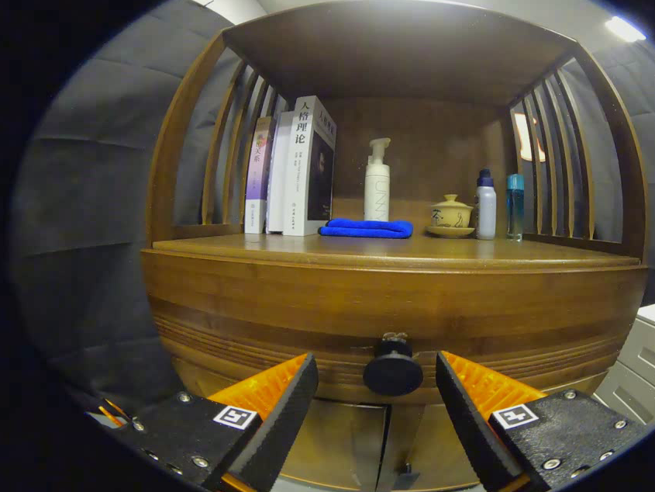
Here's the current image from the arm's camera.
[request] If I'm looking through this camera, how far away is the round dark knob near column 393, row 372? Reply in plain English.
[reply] The distance between the lens and the round dark knob near column 393, row 372 is 13.3 cm.
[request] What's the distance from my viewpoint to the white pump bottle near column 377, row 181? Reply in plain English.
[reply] Looking through the camera, the white pump bottle near column 377, row 181 is about 41.6 cm away.
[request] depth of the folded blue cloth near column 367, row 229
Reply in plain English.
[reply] Along the camera's viewing axis, the folded blue cloth near column 367, row 229 is 38.2 cm out.
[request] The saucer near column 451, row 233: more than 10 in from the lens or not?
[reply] yes
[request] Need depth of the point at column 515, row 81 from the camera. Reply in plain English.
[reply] In camera coordinates, the point at column 515, row 81 has a depth of 28.5 cm.
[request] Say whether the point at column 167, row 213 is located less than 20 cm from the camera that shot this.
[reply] no
